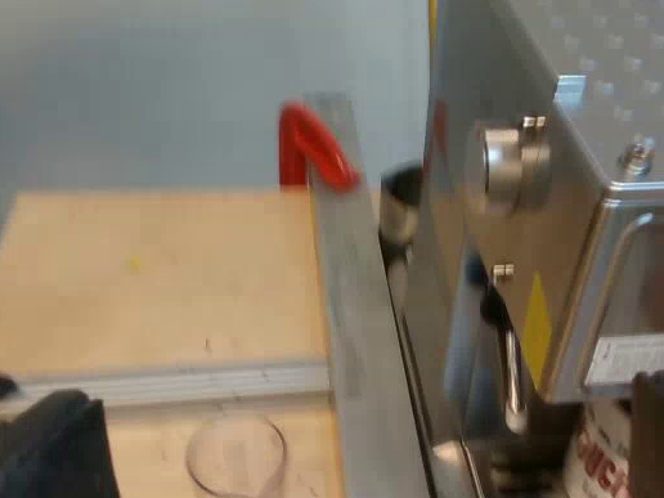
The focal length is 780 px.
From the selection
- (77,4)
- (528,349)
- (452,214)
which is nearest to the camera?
(528,349)

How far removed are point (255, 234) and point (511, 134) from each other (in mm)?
435

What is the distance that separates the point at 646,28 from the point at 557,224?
0.097 metres

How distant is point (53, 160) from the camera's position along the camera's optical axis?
1.104m

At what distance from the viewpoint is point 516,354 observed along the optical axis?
42.6 cm

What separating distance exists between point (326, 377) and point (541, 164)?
316 millimetres

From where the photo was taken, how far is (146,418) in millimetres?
554

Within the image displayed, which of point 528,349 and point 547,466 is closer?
point 528,349

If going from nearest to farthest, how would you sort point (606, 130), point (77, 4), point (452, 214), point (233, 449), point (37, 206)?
point (606, 130) < point (452, 214) < point (233, 449) < point (37, 206) < point (77, 4)

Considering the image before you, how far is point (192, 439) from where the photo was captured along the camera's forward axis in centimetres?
53.8

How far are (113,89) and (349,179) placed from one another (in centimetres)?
48.9

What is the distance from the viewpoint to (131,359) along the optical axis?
0.596 meters

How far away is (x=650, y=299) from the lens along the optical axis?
0.261 m

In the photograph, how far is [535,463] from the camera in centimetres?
47.1

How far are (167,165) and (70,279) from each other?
0.489 meters

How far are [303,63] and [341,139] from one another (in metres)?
0.331

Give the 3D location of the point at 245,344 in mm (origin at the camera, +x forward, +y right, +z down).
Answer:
(610, -68, 75)

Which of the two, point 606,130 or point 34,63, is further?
point 34,63

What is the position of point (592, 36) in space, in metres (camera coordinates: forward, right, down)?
(0.297, 0.099, -0.081)

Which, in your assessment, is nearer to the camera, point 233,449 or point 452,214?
point 452,214

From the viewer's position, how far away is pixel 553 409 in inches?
18.41

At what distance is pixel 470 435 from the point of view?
1.578ft

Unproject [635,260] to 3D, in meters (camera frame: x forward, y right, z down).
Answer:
(0.248, 0.097, 0.004)
